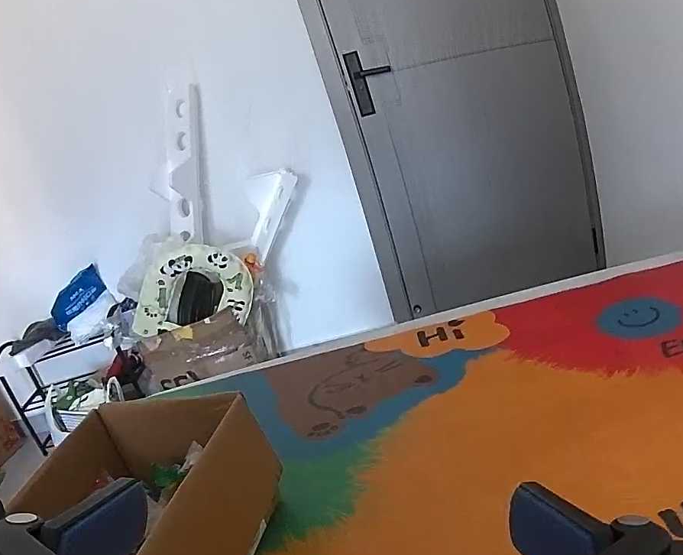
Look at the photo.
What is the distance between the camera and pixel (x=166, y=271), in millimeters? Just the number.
1725
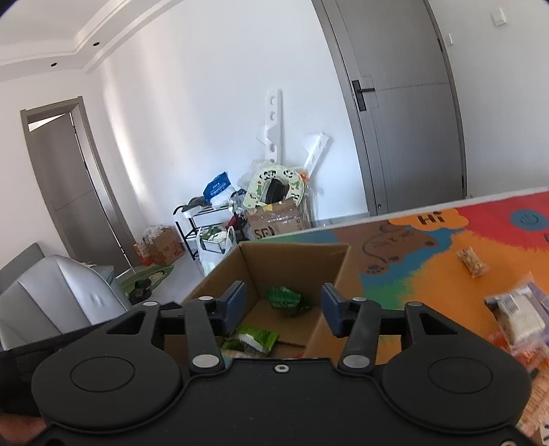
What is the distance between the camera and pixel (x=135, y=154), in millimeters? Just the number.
2157
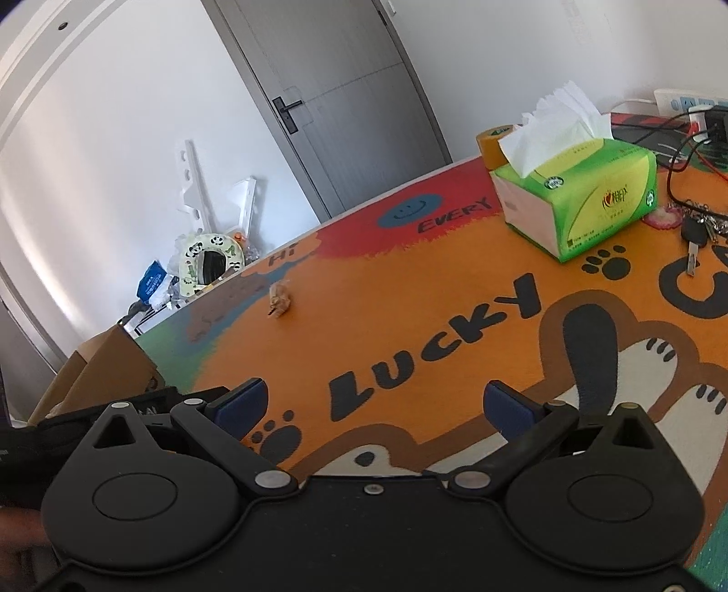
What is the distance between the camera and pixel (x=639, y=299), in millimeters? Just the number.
173
